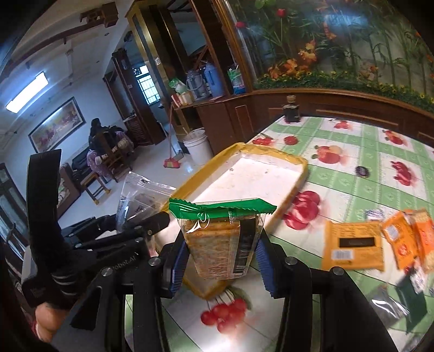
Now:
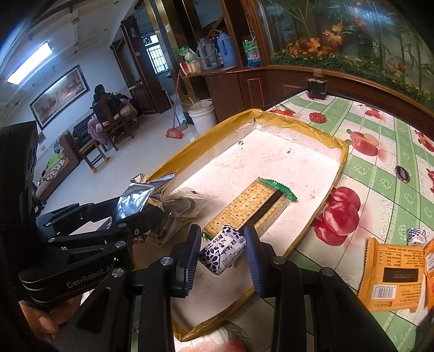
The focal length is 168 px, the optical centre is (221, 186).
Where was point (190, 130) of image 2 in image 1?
[186, 159]
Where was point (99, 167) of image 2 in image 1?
[101, 199]
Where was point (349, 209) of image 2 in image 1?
[310, 205]
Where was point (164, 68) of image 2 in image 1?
[156, 99]
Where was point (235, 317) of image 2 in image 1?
[237, 282]
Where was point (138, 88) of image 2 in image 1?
[133, 120]
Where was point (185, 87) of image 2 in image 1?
[178, 118]
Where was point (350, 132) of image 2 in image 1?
[317, 147]
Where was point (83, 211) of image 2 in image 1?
moved
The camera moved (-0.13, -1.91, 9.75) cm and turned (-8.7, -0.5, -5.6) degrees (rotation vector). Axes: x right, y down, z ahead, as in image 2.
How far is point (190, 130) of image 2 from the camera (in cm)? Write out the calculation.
Same point in image 1: (186, 159)
Lens distortion: small
With the camera's turn undone = (186, 159) rotated by (8.7, 0.5, 5.6) degrees = (190, 129)
Disparity in y = 129 - 130 = -1 px, too small to triangulate
Estimated depth ≈ 212.7 cm
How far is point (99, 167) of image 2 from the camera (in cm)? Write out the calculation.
Same point in image 1: (101, 199)
Lens distortion: too large to triangulate
Estimated depth ≈ 228.7 cm
